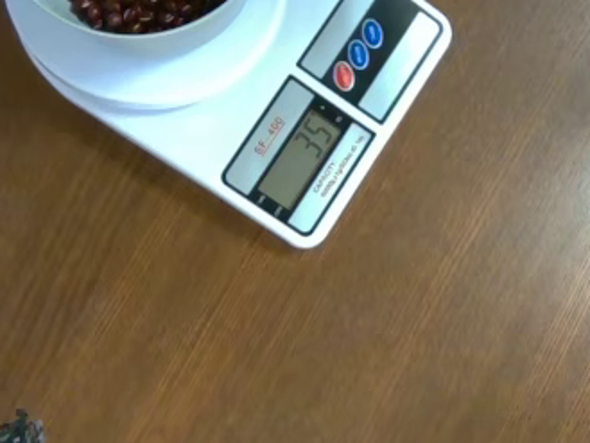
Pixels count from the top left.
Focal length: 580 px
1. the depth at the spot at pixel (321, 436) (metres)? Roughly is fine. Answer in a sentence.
Looking through the camera, the spot at pixel (321, 436) is about 0.31 m away.
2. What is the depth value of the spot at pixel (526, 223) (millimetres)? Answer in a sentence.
The spot at pixel (526, 223) has a depth from the camera of 324 mm.
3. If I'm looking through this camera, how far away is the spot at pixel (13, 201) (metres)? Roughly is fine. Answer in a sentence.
From where the picture was taken, the spot at pixel (13, 201) is about 0.32 m away.
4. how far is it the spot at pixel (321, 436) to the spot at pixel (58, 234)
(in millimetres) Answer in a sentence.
A straight line from the spot at pixel (321, 436) to the spot at pixel (58, 234) would be 179 mm long.
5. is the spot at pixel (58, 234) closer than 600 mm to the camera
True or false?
true
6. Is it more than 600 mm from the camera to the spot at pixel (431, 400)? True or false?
false
